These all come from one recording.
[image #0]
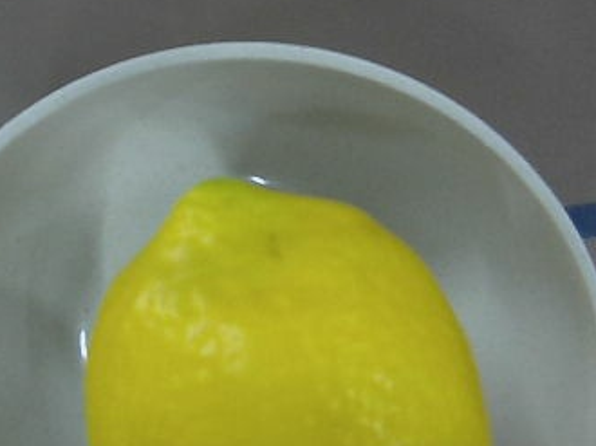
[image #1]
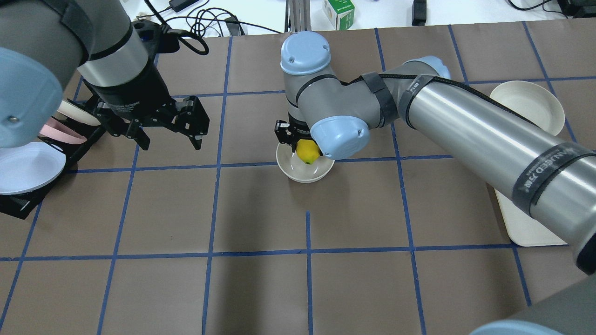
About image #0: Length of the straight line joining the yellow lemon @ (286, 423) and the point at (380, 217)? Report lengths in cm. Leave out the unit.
11.4
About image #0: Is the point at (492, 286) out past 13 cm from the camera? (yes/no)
yes
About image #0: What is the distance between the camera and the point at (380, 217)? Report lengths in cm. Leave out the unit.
22.6
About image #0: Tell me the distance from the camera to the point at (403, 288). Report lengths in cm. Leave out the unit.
13.4
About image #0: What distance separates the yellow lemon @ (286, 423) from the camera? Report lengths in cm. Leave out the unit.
11.8
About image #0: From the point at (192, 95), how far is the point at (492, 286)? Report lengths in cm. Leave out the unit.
8.7
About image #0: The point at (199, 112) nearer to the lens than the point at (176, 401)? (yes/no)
no
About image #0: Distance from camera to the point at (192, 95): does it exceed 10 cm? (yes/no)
yes
